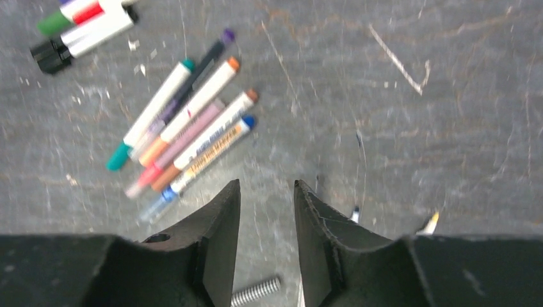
Work out how far the spot at pixel (x=261, y=226) is from the small coiled spring at (x=256, y=292).
Answer: 58 millimeters
Say how far the spot at pixel (x=366, y=85) is from the spot at pixel (x=350, y=121).
Answer: 32 millimeters
Is the camera closer to the spot at pixel (x=350, y=121) than to the spot at pixel (x=69, y=105)?
Answer: Yes
Estimate how far from the lens the small coiled spring at (x=256, y=292) is.
Answer: 239 millimeters
Is distance camera to the spot at pixel (x=349, y=222) smaller than 60 millimeters?
Answer: No
Camera distance of the spot at pixel (x=494, y=110)?
Answer: 212 millimeters
Need depth of the spot at pixel (x=383, y=185) from the camera.
Answer: 224 millimeters
